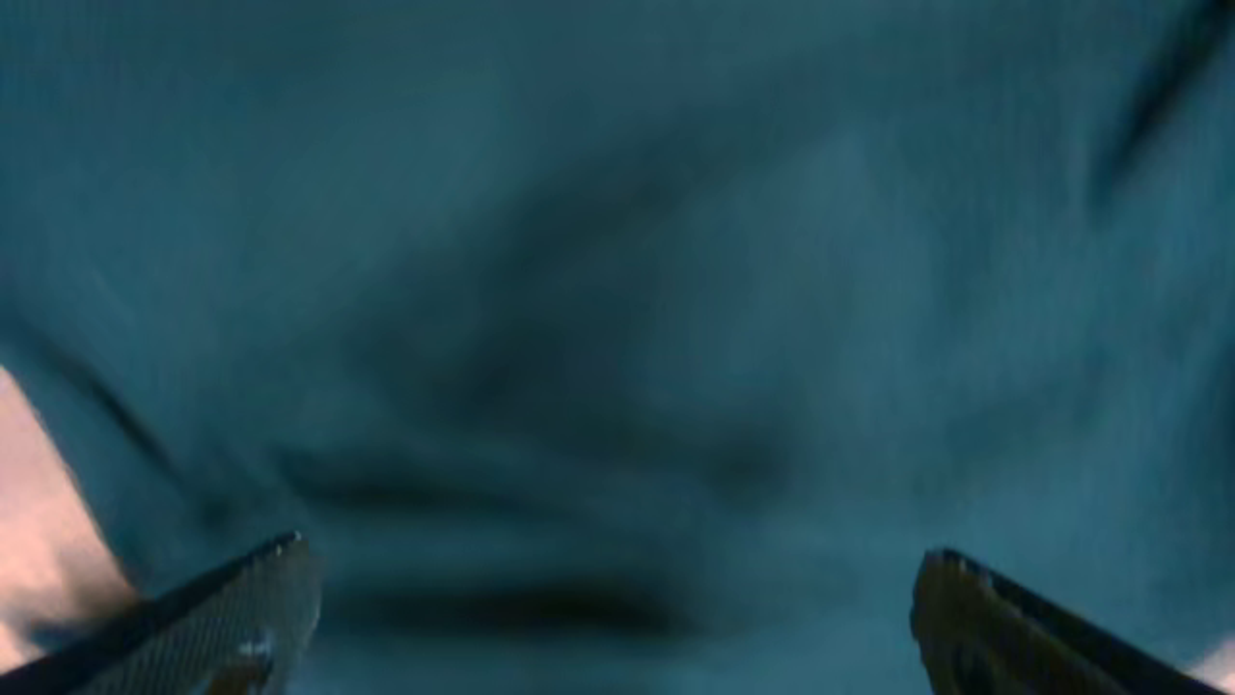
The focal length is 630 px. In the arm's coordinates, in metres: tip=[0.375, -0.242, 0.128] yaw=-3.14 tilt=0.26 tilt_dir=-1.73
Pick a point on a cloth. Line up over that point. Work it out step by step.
Cloth: pixel (645, 307)
Going straight down, the gripper lands at: (602, 369)
Gap right in the picture ≈ 0.015 m
Gap up in the picture ≈ 0.022 m
Picture right, in the arm's axes = (cos(yaw), sin(yaw)) = (cos(-3.14), sin(-3.14)) = (-1.000, -0.002)
Picture up, in the arm's axes = (-sin(yaw), cos(yaw)) = (0.002, -1.000)
Move = gap right · picture right + gap up · picture up = 0.015 · (-1.000, -0.002) + 0.022 · (0.002, -1.000) = (-0.015, -0.022) m
New position = tip + move = (0.375, -0.242) + (-0.015, -0.022) = (0.360, -0.264) m
Length of the move = √((-0.015)² + (-0.022)²) = 0.027 m
Lined up to begin with (within 0.02 m)? 0.027 ≥ 0.02, so no
